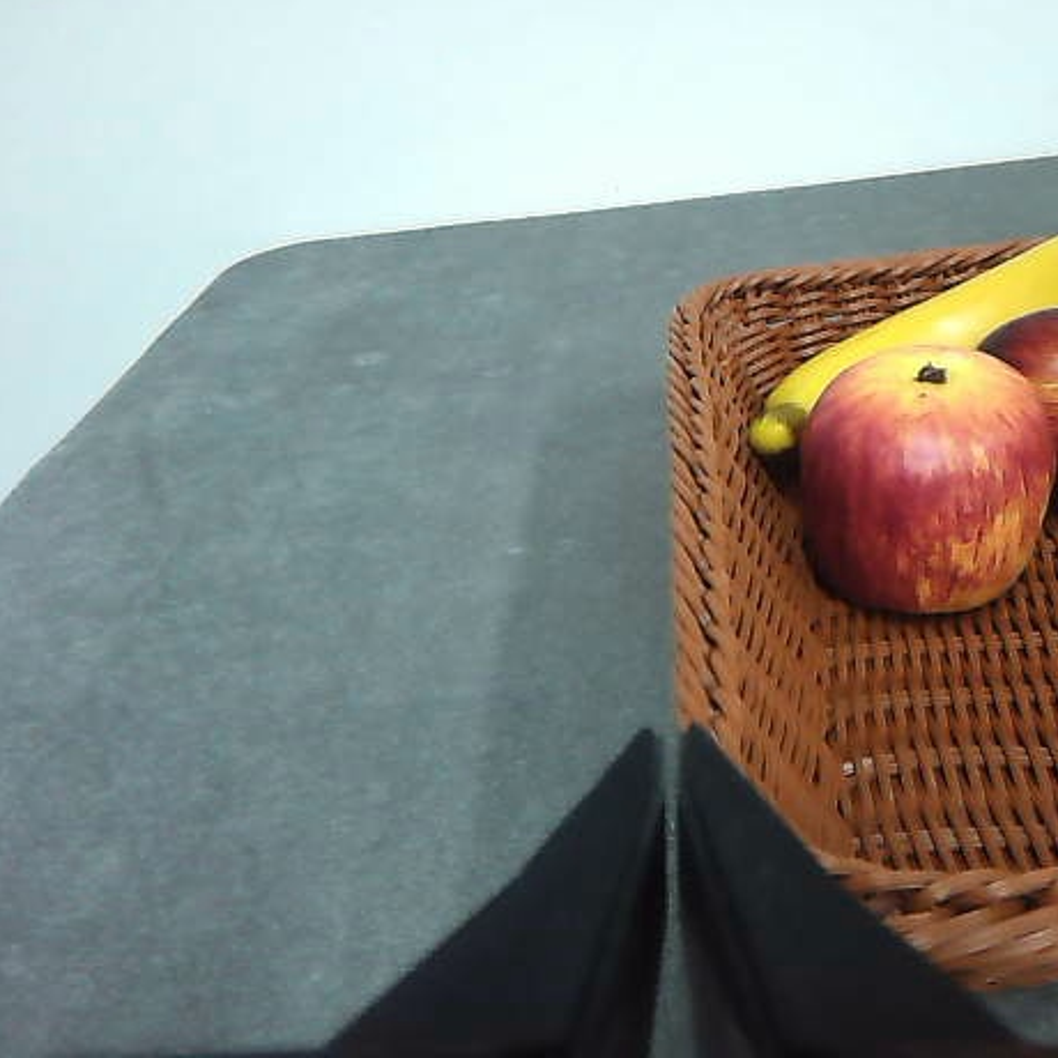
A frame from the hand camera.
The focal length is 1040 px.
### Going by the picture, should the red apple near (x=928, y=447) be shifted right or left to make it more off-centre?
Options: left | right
right

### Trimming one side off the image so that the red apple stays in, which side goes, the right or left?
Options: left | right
left

